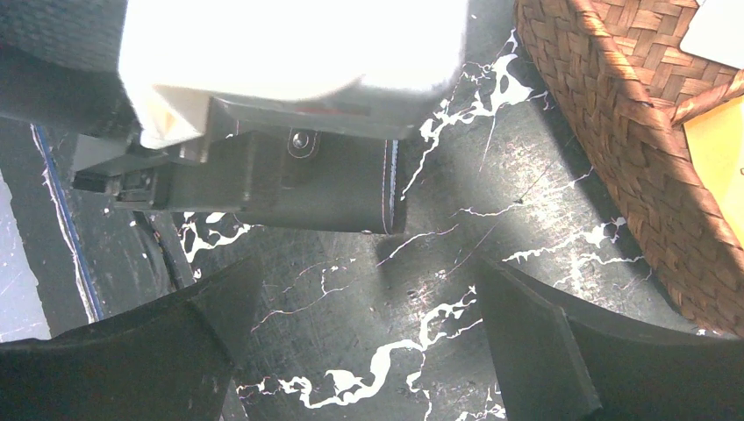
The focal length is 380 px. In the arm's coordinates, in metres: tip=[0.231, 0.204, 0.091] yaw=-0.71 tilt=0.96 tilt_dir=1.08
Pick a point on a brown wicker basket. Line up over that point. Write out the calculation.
Brown wicker basket: pixel (631, 87)
Going straight down, the gripper lands at: (407, 253)
Error right in the picture ≈ 0.090 m
Error up in the picture ≈ 0.056 m
Picture right, in the arm's axes = (cos(yaw), sin(yaw)) = (cos(-0.71), sin(-0.71)) = (0.758, -0.652)
Picture up, in the arm's axes = (-sin(yaw), cos(yaw)) = (0.652, 0.758)
Move = error right × picture right + error up × picture up = 0.090 × (0.758, -0.652) + 0.056 × (0.652, 0.758) = (0.105, -0.016) m
New position = tip + move = (0.231, 0.204) + (0.105, -0.016) = (0.336, 0.188) m
Length of the move = √(0.105² + (-0.016)²) = 0.106 m
Lined up to begin with (within 0.02 m)? 0.106 ≥ 0.02, so no
